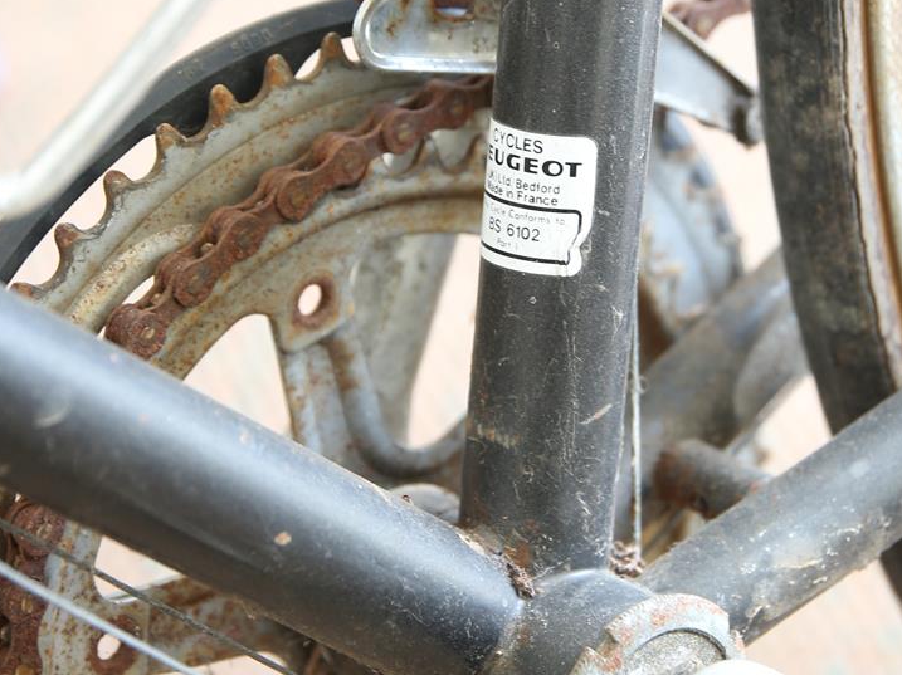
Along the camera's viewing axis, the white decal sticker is 57.2 cm out.
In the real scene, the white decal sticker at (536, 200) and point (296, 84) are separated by 6.8 cm, point to point.
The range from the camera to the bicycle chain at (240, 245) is 60.3 cm.
